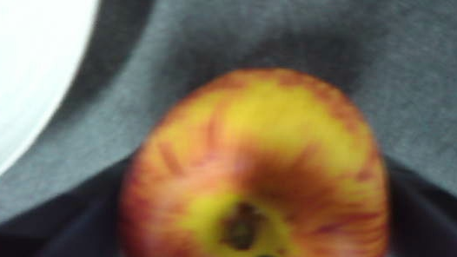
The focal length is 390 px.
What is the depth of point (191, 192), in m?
0.09
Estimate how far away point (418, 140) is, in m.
0.15
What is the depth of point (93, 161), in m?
0.15
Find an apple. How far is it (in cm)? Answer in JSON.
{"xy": [262, 166], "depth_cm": 8.6}
